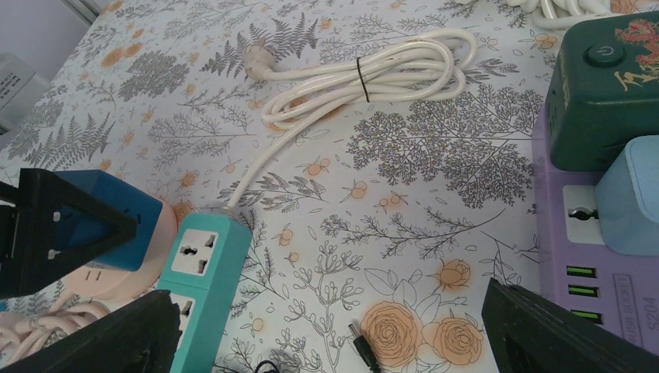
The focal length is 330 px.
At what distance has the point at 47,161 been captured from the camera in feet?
1.431

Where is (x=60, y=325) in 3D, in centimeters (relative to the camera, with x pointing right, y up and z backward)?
(-23.5, -11.8, -28.6)

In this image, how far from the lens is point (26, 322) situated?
0.306 m

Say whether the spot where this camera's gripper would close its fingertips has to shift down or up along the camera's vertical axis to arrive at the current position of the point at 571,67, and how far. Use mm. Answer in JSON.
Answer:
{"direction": "up", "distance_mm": 91}

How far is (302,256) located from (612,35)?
0.724ft

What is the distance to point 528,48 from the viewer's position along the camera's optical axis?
0.271m

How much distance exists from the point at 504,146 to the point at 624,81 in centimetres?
10.2

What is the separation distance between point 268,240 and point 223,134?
0.138 metres

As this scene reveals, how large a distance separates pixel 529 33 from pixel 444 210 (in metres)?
0.175

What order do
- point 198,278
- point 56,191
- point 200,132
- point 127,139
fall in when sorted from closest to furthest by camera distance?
point 56,191, point 198,278, point 200,132, point 127,139

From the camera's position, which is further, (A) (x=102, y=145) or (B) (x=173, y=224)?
(A) (x=102, y=145)

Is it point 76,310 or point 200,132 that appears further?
point 200,132

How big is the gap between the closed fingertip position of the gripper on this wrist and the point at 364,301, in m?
0.139

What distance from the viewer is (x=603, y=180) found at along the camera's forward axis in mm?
167

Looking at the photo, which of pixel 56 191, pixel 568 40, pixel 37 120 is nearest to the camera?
pixel 568 40

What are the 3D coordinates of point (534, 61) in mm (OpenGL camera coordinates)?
(163, 103, -264)

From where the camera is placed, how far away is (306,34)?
0.375 m

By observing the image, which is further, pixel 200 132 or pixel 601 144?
pixel 200 132

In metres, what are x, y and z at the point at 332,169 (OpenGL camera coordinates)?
(0.002, 0.017, -0.282)

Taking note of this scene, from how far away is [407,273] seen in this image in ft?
0.737

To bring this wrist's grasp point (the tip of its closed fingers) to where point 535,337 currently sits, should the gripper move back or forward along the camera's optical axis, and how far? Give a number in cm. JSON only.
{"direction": "back", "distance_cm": 1.8}

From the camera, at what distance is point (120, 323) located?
0.240 feet

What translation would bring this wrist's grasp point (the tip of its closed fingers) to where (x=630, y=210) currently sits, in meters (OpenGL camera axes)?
(0.127, 0.025, -0.047)

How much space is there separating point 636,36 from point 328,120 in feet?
0.693

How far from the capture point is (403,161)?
26.3cm

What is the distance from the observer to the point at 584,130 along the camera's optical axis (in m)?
0.156

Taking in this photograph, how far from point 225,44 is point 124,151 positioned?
18.0 cm
